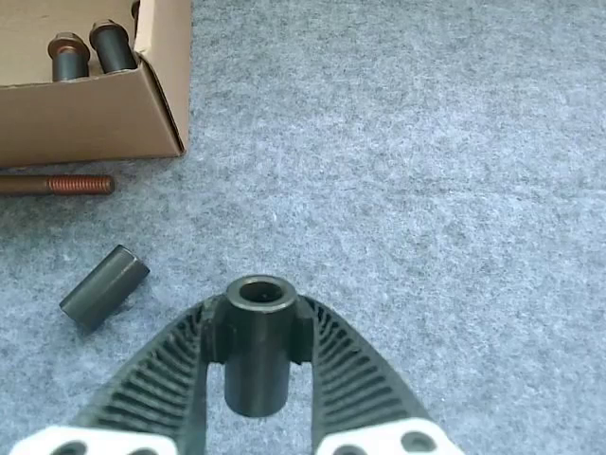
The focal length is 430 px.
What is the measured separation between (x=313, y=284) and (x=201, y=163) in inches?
3.32

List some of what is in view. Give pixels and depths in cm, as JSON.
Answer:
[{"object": "loose sleeve", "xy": [105, 285], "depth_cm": 17.8}, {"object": "black sleeve", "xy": [255, 351], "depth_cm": 11.0}]

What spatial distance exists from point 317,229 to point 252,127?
6.6 cm

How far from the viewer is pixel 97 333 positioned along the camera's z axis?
187mm

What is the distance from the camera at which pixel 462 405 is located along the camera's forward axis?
0.170 m

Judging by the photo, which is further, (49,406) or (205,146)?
(205,146)

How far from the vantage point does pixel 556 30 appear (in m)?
0.248

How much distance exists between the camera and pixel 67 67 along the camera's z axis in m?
0.210

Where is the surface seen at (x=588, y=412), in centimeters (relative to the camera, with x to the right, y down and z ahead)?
(11.0, 7.3, 16.8)

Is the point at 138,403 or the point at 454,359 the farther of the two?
the point at 454,359

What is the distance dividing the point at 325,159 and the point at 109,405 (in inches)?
6.19

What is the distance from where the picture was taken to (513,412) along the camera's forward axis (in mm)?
169

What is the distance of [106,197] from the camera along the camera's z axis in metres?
0.212

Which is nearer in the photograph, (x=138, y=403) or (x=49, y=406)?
(x=138, y=403)

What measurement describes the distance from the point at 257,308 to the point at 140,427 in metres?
0.037

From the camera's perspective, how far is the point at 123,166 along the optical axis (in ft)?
0.703

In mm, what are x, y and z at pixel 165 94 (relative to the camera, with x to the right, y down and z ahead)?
(-60, -55, 177)

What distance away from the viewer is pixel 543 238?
19.7 cm
